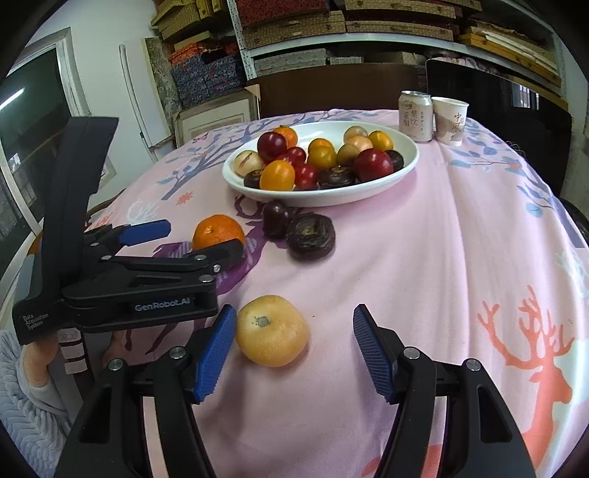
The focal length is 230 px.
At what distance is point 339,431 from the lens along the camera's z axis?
0.092 meters

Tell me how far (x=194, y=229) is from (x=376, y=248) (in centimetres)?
20.1

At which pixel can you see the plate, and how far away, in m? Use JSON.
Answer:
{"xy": [331, 198], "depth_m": 0.192}

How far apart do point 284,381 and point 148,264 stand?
10.6cm

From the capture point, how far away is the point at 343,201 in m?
0.201

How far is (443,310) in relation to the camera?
0.126m

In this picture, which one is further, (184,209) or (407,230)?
(184,209)

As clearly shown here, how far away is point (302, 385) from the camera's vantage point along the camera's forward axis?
0.117 metres

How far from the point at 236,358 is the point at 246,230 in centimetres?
13.1

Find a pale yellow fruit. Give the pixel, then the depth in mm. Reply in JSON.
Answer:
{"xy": [272, 330], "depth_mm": 114}

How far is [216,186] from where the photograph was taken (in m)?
0.316

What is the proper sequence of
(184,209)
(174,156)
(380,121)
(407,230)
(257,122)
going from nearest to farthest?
(407,230)
(184,209)
(380,121)
(174,156)
(257,122)

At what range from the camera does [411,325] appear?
126mm

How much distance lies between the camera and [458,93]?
2.051ft

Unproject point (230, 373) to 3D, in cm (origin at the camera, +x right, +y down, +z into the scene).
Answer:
(-4.3, 8.0, 12.8)

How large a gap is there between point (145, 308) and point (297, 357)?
0.094 metres

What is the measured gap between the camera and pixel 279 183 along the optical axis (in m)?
0.210

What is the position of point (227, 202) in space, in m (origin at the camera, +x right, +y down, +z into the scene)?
(-0.087, -0.062, 0.277)

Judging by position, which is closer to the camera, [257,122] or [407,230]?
[407,230]

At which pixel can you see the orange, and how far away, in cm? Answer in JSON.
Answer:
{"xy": [217, 231], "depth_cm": 17.5}
